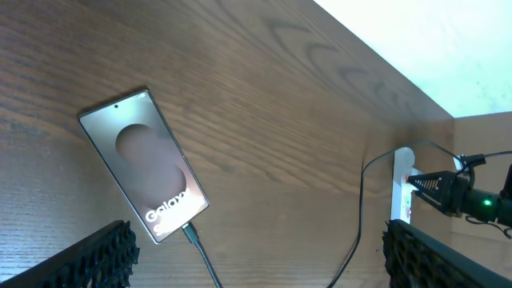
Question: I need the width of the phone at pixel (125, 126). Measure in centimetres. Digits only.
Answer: 7.7

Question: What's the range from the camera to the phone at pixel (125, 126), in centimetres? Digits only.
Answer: 28.1

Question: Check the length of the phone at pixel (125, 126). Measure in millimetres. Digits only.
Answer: 161

